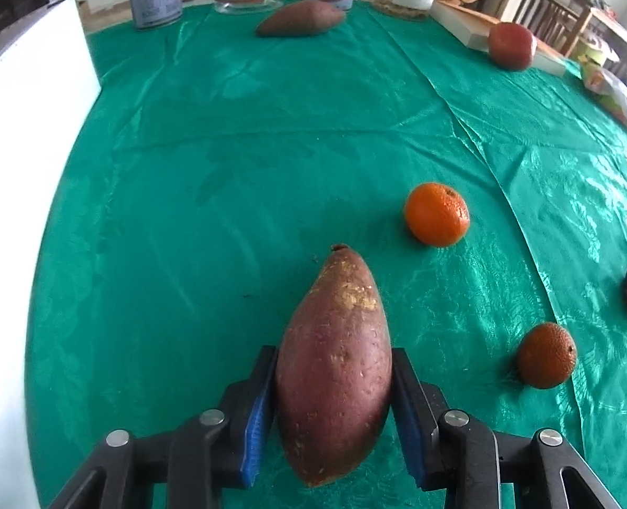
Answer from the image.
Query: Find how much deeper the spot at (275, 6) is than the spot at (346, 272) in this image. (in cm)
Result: 20.5 cm.
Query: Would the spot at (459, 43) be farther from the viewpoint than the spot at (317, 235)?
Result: Yes.
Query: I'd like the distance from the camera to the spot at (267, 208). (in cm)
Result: 16.3 cm.
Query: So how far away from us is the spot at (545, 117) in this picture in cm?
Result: 25.8 cm.
